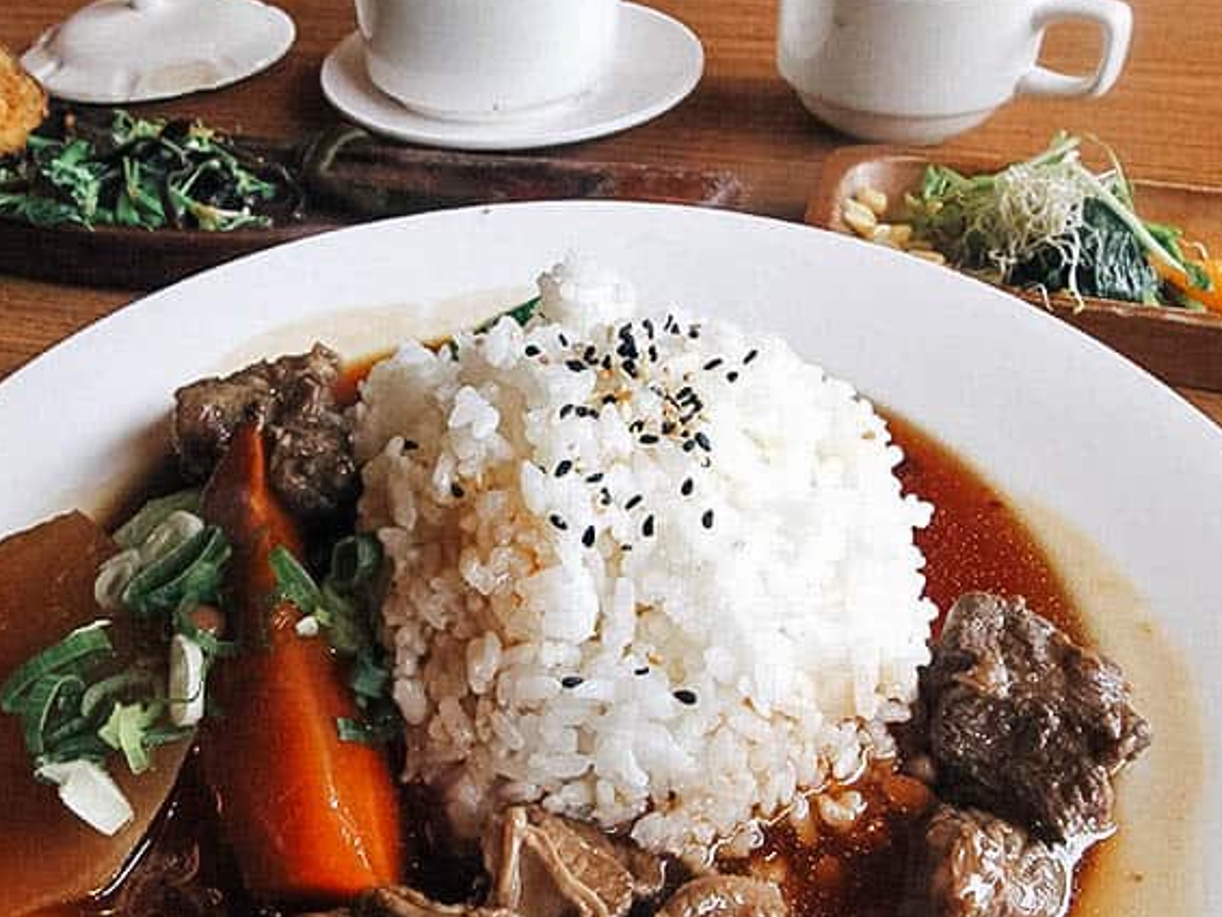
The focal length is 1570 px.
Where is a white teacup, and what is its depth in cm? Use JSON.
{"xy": [931, 20], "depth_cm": 42.7}
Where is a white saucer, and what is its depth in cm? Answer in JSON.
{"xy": [548, 126], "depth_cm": 46.4}
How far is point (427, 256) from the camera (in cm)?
40.0
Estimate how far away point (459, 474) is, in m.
0.329
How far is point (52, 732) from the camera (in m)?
0.301
